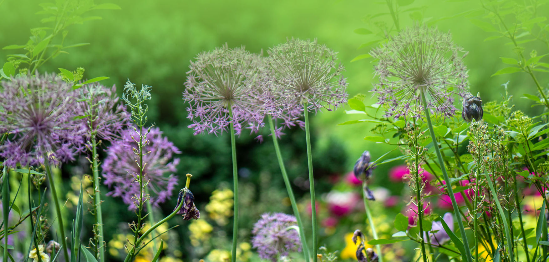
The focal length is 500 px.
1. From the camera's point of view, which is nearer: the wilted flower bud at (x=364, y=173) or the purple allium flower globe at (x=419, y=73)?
the purple allium flower globe
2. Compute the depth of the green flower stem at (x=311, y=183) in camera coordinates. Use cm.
approx. 67.9 cm
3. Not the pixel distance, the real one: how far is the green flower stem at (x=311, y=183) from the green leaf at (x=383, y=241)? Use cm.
approx. 16.2 cm
